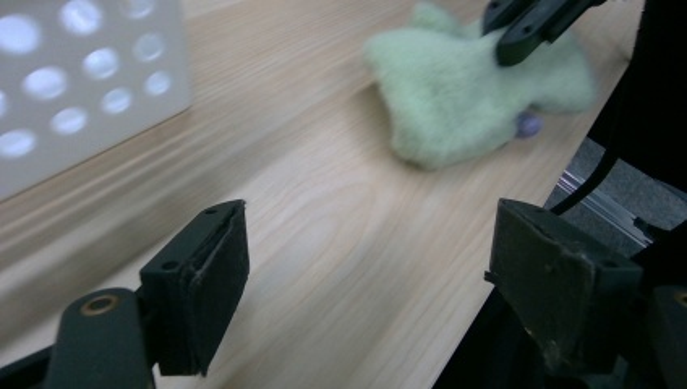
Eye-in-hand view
**In this picture, how far from the camera is the surface at <525, 26>? A rough figure will do.**
0.14 metres.

**In this picture, how far from the camera is the surface at <362, 122>? A rough figure will do.**
0.17 metres.

**In this picture, how far from the camera is the surface at <454, 205>? A rough figure will do.**
0.15 metres.

**In this picture, how far from the camera is the surface at <574, 253>? A rough figure will do.**
0.07 metres.

**In this picture, how far from the camera is the surface at <229, 273>? A rough figure will do.**
0.08 metres.

